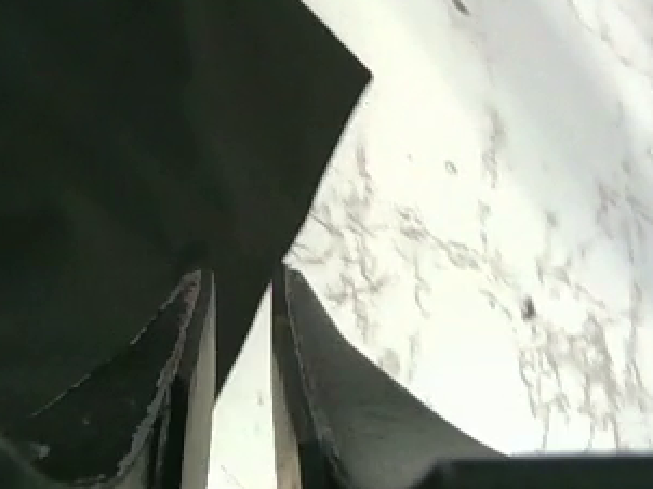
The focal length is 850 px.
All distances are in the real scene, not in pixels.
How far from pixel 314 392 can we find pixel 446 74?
328 millimetres

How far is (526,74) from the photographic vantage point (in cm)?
44.0

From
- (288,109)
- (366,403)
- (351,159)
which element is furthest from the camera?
(351,159)

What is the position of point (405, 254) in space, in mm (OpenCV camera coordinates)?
(34, 4, 378)

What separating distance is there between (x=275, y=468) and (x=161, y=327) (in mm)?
225

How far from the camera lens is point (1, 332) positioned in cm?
25.3

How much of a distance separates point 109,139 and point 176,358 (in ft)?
0.635

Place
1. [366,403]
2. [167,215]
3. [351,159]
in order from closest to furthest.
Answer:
[366,403]
[167,215]
[351,159]

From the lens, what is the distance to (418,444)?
7.9cm

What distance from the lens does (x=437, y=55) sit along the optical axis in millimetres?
398

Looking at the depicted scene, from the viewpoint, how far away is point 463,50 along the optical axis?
40.9 centimetres

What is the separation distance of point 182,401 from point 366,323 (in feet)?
0.892

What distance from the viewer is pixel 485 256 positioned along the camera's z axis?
0.412 metres

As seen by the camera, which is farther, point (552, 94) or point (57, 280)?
point (552, 94)

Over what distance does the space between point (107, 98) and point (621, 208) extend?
1.040ft

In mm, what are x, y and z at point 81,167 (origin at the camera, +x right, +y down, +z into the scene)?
(-81, -25, 274)

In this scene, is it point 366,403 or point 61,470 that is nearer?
point 61,470

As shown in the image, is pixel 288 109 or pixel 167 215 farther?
pixel 288 109

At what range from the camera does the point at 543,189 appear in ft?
1.456

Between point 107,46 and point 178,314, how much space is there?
0.616 ft

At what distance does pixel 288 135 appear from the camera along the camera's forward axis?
32.4cm

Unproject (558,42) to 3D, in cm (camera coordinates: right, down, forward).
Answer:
(12.4, -10.9, 45.9)

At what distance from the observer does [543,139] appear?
17.57 inches
